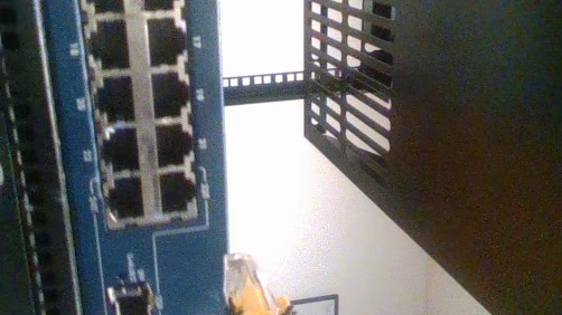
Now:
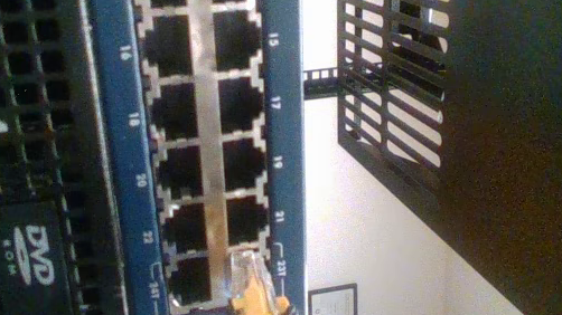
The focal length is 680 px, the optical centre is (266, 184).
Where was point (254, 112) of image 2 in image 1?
[179, 49]
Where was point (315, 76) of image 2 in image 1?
[289, 79]
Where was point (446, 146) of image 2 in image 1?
[394, 130]
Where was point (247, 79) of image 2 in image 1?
[172, 20]
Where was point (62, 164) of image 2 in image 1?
[10, 81]
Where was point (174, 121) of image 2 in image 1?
[108, 53]
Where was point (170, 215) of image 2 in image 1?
[107, 137]
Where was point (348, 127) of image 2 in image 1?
[314, 121]
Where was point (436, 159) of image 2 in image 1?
[386, 143]
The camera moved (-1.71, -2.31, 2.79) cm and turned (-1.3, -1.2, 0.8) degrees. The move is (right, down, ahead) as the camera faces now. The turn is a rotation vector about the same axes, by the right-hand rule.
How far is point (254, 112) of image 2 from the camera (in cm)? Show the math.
Same point in image 1: (179, 49)
Lens distortion: small
With the camera's turn undone = (179, 49) rotated by (1.3, 1.2, -0.8) degrees = (191, 34)
Shift in y = 34 - 112 = -78 px
Pixels from centre = 34 - 184 = -150 px
Depth = (focal length * move down - pixels from centre * move ahead) / shift = (680 * (-2.31) - (-150) * 2.79) / (-78) = (-1570.8 - (-418.5)) / (-78) = -1152.3 / (-78) = 14.8 cm
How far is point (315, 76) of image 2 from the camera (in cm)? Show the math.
Same point in image 1: (289, 79)
Lens distortion: small
With the camera's turn undone = (289, 79) rotated by (1.3, 1.2, -0.8) degrees = (302, 63)
Shift in x = 302 - 315 = -13 px
Pixels from centre = 302 - 266 = 36 px
Depth = (focal length * move right - pixels from centre * move ahead) / shift = (680 * (-1.71) - 36 * 2.79) / (-13) = (-1162.8 - 100.44) / (-13) = -1263.24 / (-13) = 97.2 cm
